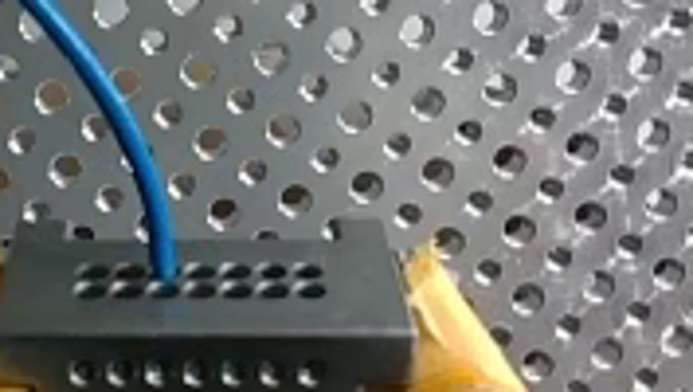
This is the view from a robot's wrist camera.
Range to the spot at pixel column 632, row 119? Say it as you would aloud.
Thirty-four centimetres
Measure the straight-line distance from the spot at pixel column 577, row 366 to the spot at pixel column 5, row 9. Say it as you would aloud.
Nineteen centimetres
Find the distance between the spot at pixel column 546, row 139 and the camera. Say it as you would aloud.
Thirty-four centimetres
